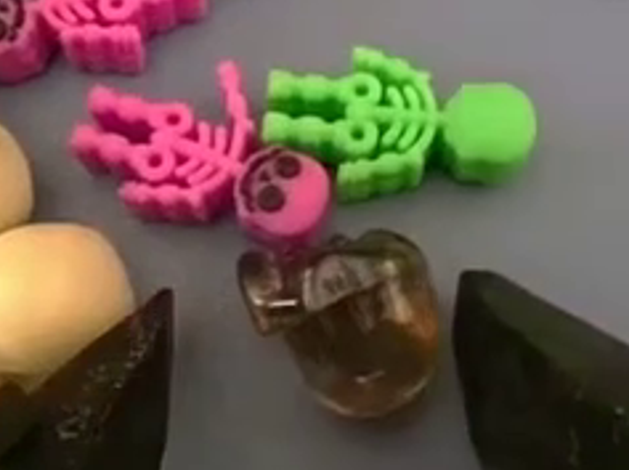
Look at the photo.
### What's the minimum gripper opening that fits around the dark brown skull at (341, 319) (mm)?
19 mm.

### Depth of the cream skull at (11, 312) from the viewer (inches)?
3.8 in.

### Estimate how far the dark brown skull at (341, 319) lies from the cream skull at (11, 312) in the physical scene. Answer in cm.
3.7 cm.

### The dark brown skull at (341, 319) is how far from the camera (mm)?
99 mm.

